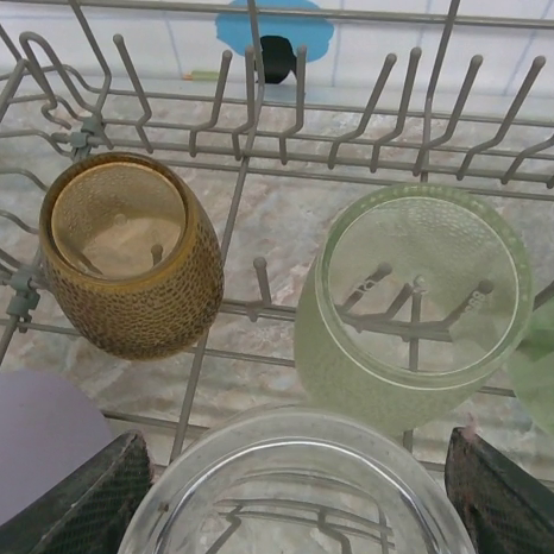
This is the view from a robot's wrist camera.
<question>Is the gripper opening of 2 inches too narrow to fit around the amber tumbler? True or false?</question>
<answer>true</answer>
<question>Horizontal centring check: should the amber tumbler move left or right, with the camera held still?</question>
<answer>right</answer>
